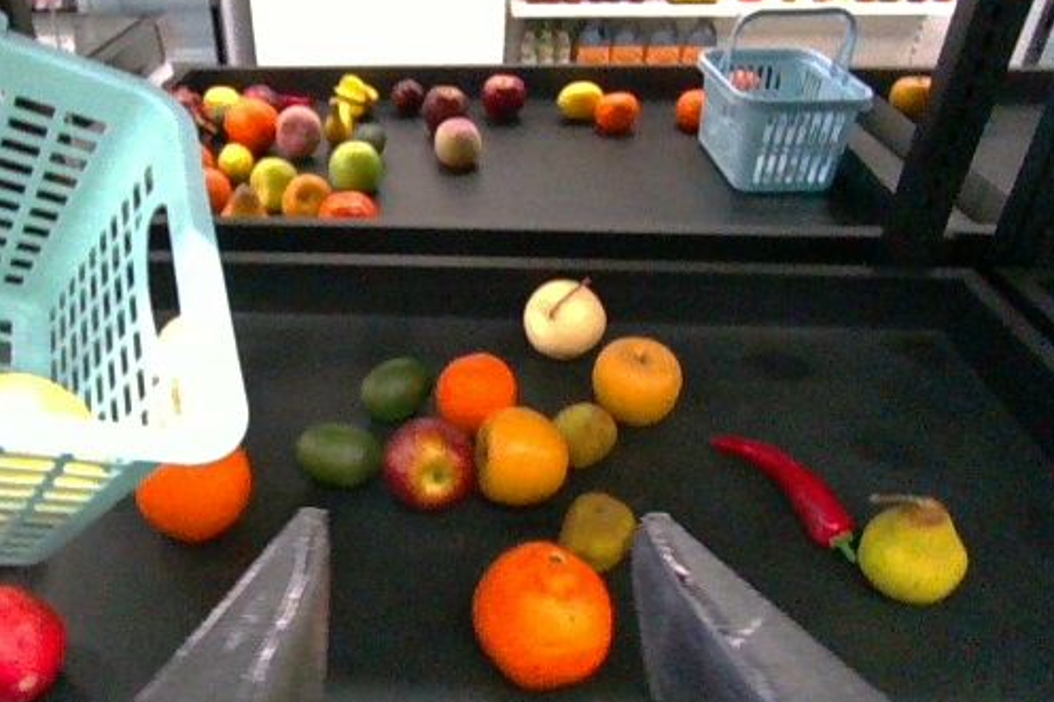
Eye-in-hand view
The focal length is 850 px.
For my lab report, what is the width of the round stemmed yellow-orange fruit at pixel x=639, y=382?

about 8.7 centimeters

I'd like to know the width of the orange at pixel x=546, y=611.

about 10.1 centimeters

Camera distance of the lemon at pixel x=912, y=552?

about 63.8 centimeters

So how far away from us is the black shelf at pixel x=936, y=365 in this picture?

about 93.8 centimeters

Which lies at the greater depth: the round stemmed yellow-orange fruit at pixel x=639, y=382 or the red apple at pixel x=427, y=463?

the round stemmed yellow-orange fruit

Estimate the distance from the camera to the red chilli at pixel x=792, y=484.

about 74.8 centimeters

